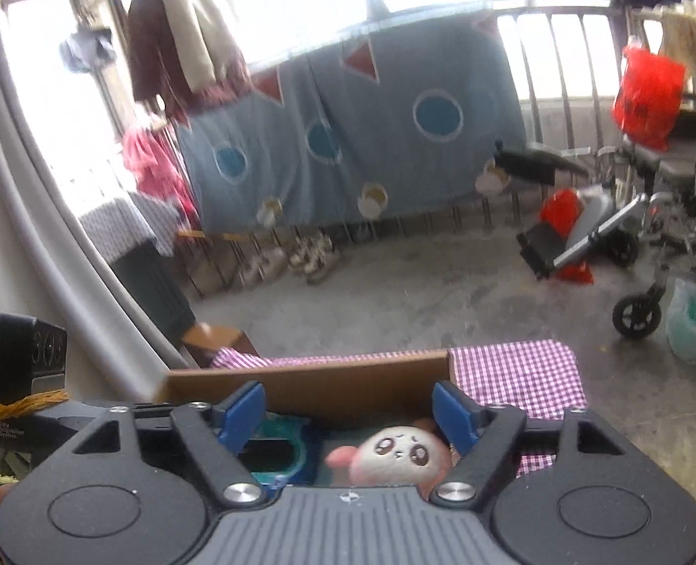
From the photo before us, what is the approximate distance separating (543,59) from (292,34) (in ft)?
3.758

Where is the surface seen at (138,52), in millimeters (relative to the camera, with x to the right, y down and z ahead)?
(-718, -806, 918)

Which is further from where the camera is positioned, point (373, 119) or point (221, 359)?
point (373, 119)

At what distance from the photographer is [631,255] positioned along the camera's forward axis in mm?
1058

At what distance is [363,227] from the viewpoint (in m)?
1.814

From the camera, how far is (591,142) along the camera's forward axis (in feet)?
4.073

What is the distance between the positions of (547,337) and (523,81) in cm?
101.7

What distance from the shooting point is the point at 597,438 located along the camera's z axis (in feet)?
0.220

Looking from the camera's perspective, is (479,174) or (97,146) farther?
(97,146)

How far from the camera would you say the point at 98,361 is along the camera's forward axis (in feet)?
3.291

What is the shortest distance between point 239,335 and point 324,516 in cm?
121.5

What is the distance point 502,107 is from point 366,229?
89.1 cm

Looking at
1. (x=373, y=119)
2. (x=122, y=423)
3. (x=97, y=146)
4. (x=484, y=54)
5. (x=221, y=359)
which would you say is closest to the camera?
(x=122, y=423)

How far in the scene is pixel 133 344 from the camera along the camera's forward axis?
1.115 metres

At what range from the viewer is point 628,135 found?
0.803 m

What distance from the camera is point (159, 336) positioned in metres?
1.264

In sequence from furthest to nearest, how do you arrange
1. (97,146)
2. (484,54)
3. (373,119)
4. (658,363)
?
(97,146)
(373,119)
(484,54)
(658,363)

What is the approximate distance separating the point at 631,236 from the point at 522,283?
48.2cm

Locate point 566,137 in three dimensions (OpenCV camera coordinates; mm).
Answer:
(929, -636, 1274)

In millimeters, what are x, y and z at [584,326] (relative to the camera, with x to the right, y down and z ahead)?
(742, 130, 970)

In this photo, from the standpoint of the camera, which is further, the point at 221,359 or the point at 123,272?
the point at 123,272

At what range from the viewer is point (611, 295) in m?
1.014

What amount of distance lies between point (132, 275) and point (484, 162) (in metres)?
1.542
